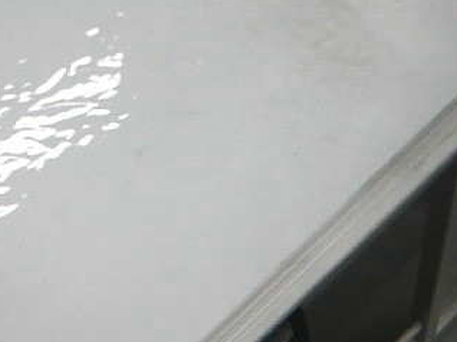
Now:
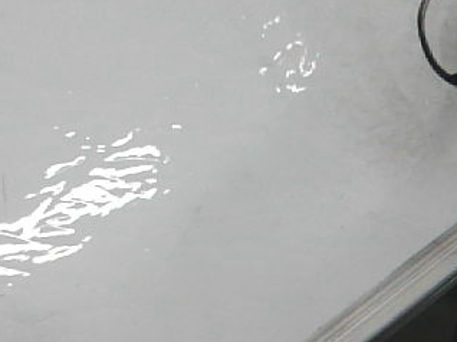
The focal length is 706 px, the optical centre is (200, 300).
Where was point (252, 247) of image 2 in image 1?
[202, 185]
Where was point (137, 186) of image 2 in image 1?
[71, 133]
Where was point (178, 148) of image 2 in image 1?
[111, 87]
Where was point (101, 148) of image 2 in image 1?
[25, 96]
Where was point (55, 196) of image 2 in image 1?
out of view
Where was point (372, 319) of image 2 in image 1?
[334, 246]
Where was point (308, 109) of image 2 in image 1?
[247, 29]
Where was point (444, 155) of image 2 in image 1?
[397, 64]
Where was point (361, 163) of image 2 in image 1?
[309, 82]
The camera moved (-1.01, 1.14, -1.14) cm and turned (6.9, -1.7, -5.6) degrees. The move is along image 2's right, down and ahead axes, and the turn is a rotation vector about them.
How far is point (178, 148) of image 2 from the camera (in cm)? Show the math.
Same point in image 1: (111, 87)
Lens distortion: small
With the camera's turn undone = (111, 87) rotated by (-6.9, 1.7, 5.6) degrees = (151, 171)
Disparity in x = 151 - 178 = -27 px
Pixels from centre = 151 - 200 = -49 px
Depth = (focal length * move right - pixels from centre * move ahead) / disparity = (706 * (-1.01) - (-49) * (-1.14)) / (-27) = (-713.06 - 55.86) / (-27) = -768.92 / (-27) = 28.5 cm
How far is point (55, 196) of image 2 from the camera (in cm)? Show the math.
Same point in image 1: out of view, so can't triangulate
Depth ~ 27.5 cm
